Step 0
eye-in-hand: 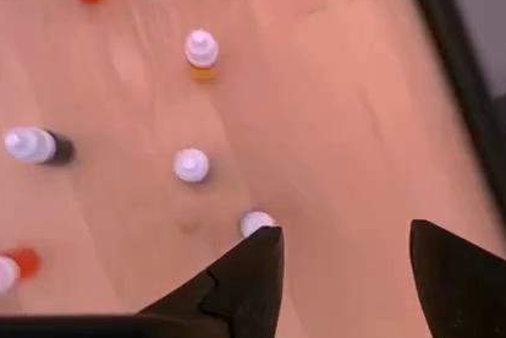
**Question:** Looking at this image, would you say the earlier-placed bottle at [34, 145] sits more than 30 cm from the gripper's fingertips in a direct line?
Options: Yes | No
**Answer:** No

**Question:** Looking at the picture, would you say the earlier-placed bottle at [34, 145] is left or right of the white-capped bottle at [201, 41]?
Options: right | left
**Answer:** left

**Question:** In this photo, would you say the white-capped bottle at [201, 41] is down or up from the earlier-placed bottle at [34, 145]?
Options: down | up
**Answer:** up

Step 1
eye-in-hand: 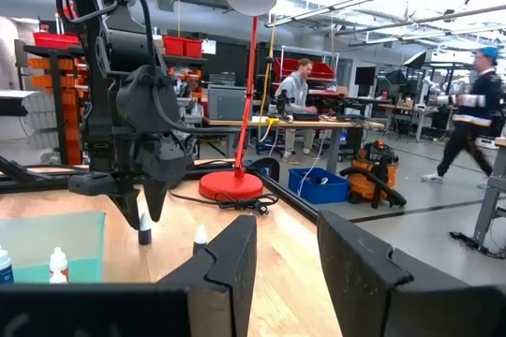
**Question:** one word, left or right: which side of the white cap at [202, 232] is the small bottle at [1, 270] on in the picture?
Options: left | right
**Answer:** left

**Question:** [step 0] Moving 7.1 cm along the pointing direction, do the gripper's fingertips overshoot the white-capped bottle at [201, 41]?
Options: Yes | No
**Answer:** No

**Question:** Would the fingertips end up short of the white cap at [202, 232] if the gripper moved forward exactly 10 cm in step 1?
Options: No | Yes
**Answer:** Yes

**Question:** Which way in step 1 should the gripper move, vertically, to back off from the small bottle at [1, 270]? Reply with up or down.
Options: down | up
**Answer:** up

